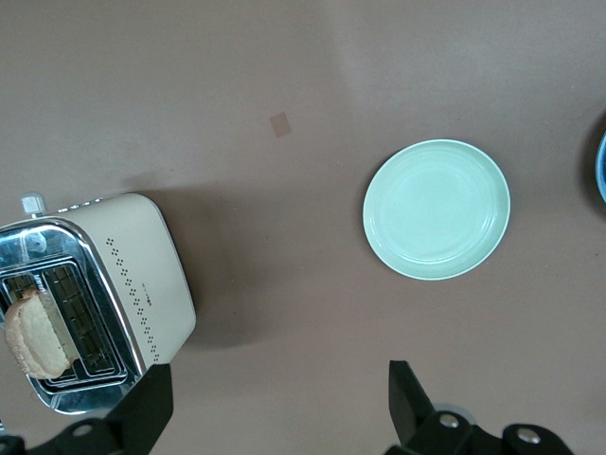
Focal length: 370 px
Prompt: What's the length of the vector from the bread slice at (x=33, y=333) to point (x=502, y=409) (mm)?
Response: That's roughly 686 millimeters.

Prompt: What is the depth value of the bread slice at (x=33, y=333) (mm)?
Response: Depth: 395 millimeters.

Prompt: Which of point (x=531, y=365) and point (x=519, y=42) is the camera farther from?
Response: Farther: point (x=531, y=365)

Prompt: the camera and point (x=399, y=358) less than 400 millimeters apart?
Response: no

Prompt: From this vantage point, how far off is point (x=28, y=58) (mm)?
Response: Its depth is about 523 millimeters.

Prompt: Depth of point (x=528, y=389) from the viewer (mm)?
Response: 594 millimeters or so.

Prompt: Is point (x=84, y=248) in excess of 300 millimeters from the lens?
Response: yes

